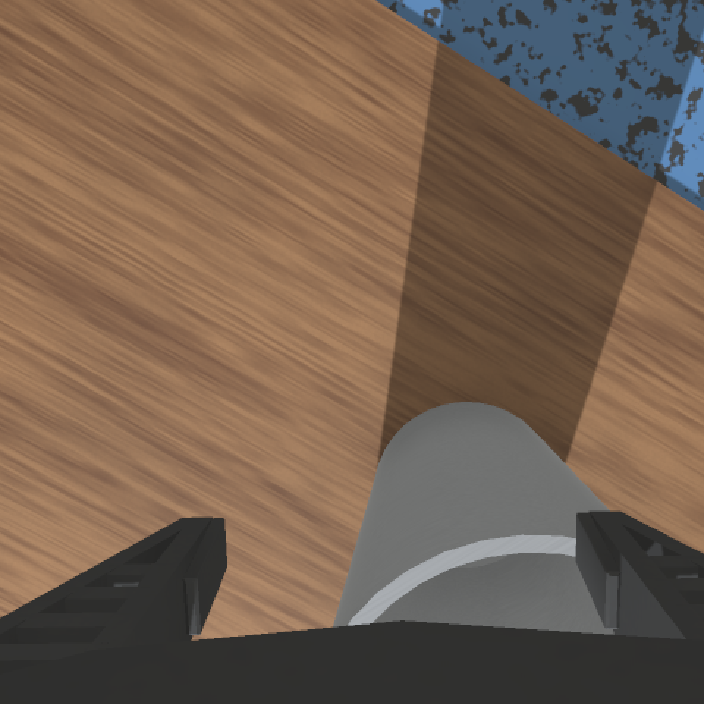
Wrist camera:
Left or right: which way must the jaws travel to line up with the cup?
Options: left | right
right
Measure how far the spot at x=619, y=383 is from the gripper's fingertips.
Options: 12.1 inches | 3.0 inches | 1.5 inches | 6.0 inches
6.0 inches
What 3D move, in the hand's own frame, puts the fingertips on the spot at x=319, y=90?
Options: left: 0.8 inches; down: 2.4 inches; forward: 5.4 inches | left: 0.8 inches; up: 2.4 inches; forward: 5.4 inches
left: 0.8 inches; up: 2.4 inches; forward: 5.4 inches
How far is the cup from me, looking through this camera?
Options: 12.8 inches | 1.7 inches | 6.5 inches | 3.3 inches
6.5 inches
